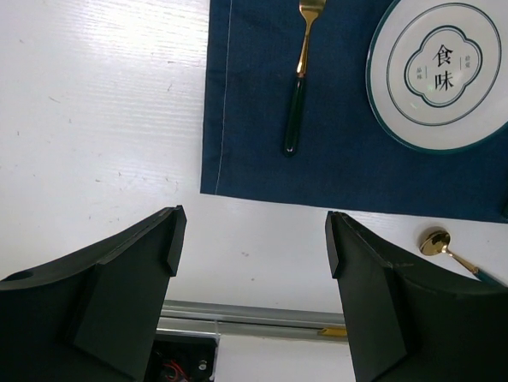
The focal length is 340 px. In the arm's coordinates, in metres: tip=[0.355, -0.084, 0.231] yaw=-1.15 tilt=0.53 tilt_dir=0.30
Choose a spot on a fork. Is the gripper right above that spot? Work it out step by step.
Fork: at (303, 56)
Where the gripper would land: (248, 124)
Offset right in the picture ≈ 0.055 m
Offset up in the picture ≈ 0.066 m
Picture right, in the arm's axes = (cos(yaw), sin(yaw)) = (cos(-1.15), sin(-1.15)) = (0.408, -0.913)
Picture up, in the arm's axes = (-sin(yaw), cos(yaw)) = (0.913, 0.408)
Move = offset right * picture right + offset up * picture up = 0.055 * (0.408, -0.913) + 0.066 * (0.913, 0.408) = (0.083, -0.023) m
Target = tip + move = (0.355, -0.084) + (0.083, -0.023) = (0.438, -0.107) m
Distance to move = sqrt(0.083^2 + (-0.023)^2) = 0.086 m
Lined up (within 0.02 m)? 0.086 >= 0.02, so no
